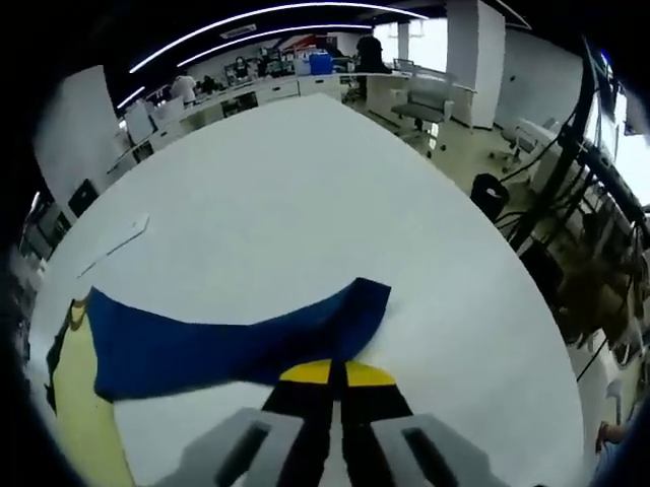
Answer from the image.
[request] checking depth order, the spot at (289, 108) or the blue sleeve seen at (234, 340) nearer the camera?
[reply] The blue sleeve seen at (234, 340)
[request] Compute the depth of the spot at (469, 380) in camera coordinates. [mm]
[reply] 110 mm
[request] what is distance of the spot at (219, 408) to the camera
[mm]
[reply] 112 mm
